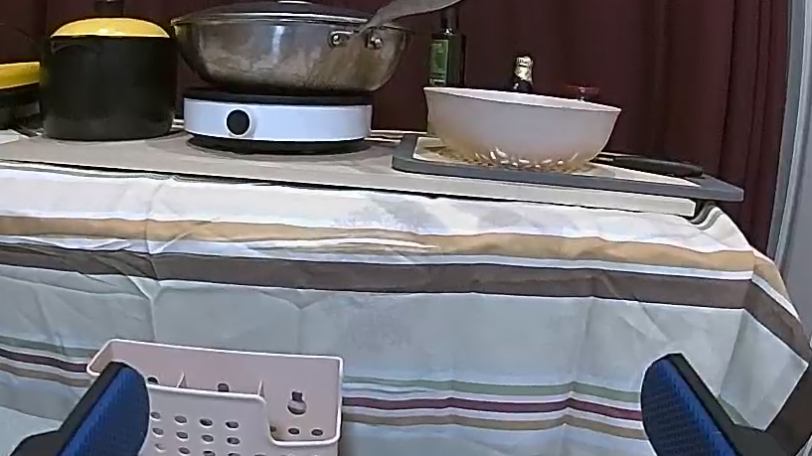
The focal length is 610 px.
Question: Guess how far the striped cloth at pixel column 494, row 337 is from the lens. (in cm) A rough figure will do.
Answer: Approximately 59 centimeters.

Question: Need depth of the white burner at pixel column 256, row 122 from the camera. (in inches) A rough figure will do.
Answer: Looks like 27 inches.

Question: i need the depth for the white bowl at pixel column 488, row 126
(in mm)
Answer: The depth is 647 millimeters.

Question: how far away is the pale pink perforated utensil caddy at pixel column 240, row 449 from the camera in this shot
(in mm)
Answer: I'd estimate 403 millimeters.

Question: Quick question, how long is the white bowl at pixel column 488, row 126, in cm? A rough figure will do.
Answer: close to 21 centimeters

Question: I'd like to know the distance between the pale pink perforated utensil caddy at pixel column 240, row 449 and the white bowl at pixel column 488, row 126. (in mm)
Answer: 414 millimeters

